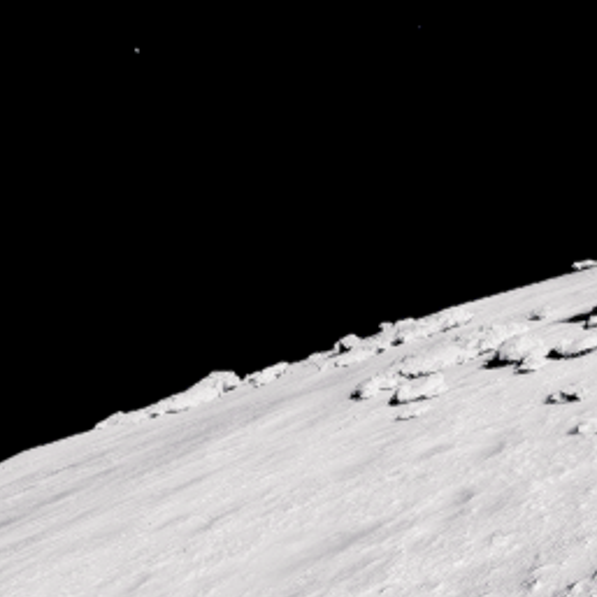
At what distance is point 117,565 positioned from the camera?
11.0 m

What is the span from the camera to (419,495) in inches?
349

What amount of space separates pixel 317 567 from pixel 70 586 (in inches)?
172

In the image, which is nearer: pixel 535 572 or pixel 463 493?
pixel 535 572

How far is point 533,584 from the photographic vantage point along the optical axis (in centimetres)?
576

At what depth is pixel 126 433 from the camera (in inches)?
915

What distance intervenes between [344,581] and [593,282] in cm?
1769

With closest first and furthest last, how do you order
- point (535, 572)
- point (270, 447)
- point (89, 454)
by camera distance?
point (535, 572) < point (270, 447) < point (89, 454)

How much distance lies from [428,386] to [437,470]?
13.5 feet

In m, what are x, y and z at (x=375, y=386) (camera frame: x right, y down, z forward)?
(1.70, 1.75, 15.73)

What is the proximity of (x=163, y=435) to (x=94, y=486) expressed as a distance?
3.22 m

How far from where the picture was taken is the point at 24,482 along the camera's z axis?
21353 millimetres

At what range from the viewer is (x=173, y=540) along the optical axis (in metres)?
11.1

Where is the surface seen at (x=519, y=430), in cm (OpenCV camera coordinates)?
(294, 170, 973)

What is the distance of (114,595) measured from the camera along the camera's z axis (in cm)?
984

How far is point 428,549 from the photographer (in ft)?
23.9

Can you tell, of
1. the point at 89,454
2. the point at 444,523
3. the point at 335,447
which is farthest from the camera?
the point at 89,454

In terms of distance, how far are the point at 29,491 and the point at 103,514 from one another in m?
6.62

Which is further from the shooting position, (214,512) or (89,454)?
(89,454)

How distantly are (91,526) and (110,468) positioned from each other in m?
5.68

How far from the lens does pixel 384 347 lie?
2135 cm

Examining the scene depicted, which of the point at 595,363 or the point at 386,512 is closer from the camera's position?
the point at 386,512

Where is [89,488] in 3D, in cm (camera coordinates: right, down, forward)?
(-428, 393, 1769)
